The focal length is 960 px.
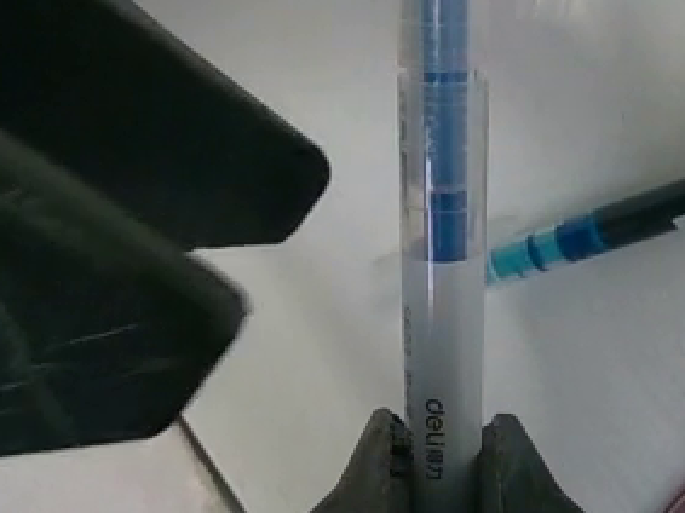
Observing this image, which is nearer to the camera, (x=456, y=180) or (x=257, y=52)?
(x=456, y=180)

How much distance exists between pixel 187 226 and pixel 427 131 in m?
0.041

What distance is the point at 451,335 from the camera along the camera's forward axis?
10.9 cm

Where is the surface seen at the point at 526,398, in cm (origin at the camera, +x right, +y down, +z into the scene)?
(4.3, 3.3, 21.8)

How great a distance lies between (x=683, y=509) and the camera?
19.4cm

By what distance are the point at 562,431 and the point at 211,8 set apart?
139 mm

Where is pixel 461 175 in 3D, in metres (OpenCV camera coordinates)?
(0.013, -0.009, 0.103)

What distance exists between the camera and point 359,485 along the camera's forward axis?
0.110 meters

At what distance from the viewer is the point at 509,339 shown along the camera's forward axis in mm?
218

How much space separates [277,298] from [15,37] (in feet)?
0.473

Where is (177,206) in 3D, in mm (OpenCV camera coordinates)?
(-21, -6, 128)

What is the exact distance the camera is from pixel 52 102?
0.124 meters

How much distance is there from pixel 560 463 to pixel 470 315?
0.394ft

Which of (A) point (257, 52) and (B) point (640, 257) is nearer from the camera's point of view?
(B) point (640, 257)

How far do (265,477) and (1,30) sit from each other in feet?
0.599

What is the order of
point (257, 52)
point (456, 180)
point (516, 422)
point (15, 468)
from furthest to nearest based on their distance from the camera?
point (15, 468), point (257, 52), point (516, 422), point (456, 180)

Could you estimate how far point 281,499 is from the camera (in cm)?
27.7

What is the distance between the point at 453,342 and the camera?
0.109m

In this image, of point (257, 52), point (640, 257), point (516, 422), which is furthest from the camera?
point (257, 52)

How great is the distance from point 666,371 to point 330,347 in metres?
0.091

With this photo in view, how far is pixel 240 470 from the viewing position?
0.285 m

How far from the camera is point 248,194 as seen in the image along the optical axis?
0.128 meters
